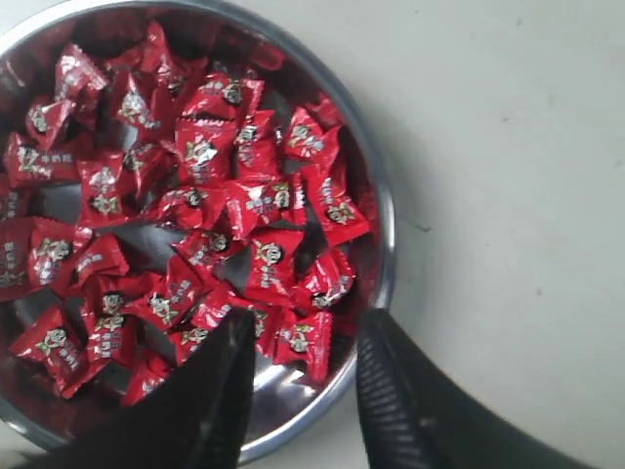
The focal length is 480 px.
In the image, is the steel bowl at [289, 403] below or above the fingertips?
below
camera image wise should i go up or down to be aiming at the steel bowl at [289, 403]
down
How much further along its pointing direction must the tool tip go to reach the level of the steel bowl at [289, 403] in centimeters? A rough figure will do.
approx. 9cm
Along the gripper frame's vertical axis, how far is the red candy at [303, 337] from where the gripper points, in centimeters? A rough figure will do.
down 7cm
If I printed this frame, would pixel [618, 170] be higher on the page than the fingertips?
yes
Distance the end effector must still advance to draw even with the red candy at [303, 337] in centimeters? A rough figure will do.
approx. 10cm
